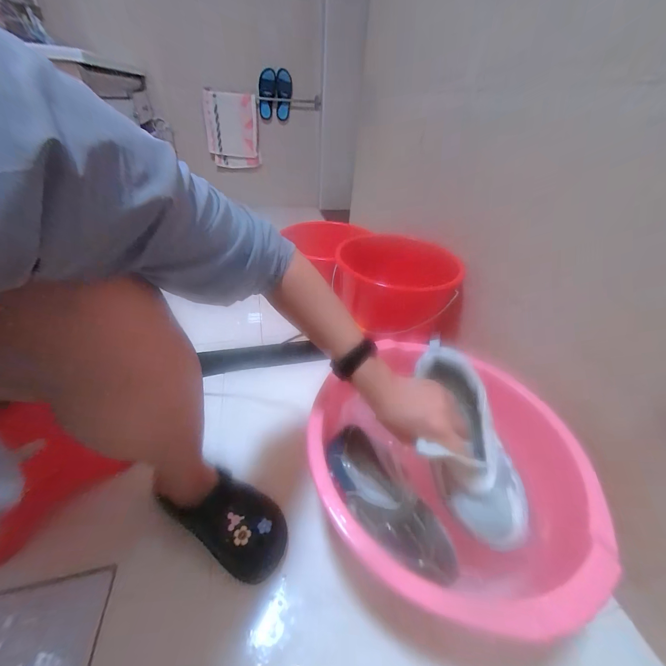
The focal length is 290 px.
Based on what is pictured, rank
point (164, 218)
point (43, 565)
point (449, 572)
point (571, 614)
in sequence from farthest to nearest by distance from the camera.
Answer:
point (43, 565) > point (449, 572) > point (571, 614) > point (164, 218)

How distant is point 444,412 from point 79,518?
0.567 m

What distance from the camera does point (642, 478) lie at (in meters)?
0.388

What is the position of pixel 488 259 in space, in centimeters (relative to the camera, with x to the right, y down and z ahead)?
(37.8, -17.8, 69.4)

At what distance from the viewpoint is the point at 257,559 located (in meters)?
0.426

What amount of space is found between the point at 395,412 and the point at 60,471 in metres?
0.530

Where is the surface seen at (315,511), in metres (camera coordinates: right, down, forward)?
(-0.030, 0.318, 0.509)

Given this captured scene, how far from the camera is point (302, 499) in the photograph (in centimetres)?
52.0

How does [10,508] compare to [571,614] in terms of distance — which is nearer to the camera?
[571,614]

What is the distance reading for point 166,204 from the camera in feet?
0.549

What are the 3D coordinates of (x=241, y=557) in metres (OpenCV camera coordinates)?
(-0.136, 0.335, 0.427)

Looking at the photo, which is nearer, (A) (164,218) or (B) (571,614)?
(A) (164,218)

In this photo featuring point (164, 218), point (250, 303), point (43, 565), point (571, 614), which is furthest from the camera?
point (250, 303)

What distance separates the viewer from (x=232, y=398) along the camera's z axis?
2.199 ft

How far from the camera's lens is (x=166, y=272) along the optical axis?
0.647ft

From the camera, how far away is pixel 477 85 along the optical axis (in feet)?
1.949

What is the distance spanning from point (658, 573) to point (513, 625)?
0.874 feet

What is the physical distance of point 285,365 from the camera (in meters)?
0.750

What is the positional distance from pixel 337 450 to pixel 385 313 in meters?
0.297

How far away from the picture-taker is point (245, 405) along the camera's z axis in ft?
2.162

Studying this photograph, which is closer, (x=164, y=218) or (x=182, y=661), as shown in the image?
(x=164, y=218)

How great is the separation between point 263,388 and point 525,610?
1.852 ft

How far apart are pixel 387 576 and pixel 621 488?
14.29 inches
